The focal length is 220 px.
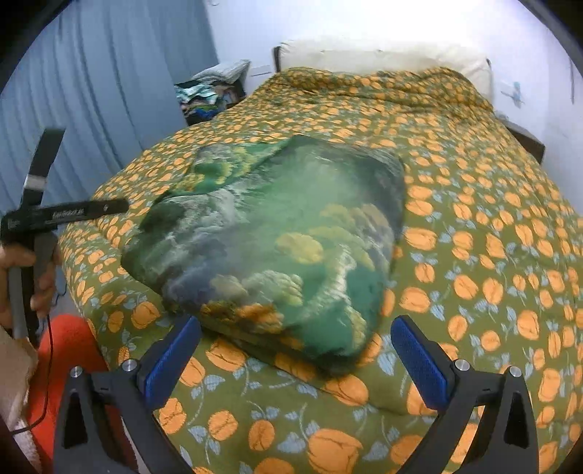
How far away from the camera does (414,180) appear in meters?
0.375

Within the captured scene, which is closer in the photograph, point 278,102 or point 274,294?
point 274,294

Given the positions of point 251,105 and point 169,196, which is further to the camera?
point 251,105

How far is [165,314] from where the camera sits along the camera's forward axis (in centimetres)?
24.7

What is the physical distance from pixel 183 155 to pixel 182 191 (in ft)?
2.123

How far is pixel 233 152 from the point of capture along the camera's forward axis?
27.1 centimetres

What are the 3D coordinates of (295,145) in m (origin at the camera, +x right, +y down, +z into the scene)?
(0.002, -0.135, 0.264)

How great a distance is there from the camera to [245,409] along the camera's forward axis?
0.171m

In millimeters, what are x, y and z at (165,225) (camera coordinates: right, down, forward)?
(-126, -25, 193)

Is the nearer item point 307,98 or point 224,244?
point 224,244

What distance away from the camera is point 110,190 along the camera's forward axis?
26.67 inches

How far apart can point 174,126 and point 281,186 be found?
6.544 feet

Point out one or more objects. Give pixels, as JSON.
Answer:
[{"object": "blue curtain", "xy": [91, 80]}, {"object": "cream pillow", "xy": [383, 58]}]

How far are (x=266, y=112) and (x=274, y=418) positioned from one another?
122.6cm

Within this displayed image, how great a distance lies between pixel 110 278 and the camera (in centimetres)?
30.4

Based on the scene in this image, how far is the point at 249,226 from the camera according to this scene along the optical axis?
188 mm

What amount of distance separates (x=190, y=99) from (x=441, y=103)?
195.3 cm

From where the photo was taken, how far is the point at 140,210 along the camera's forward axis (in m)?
0.471
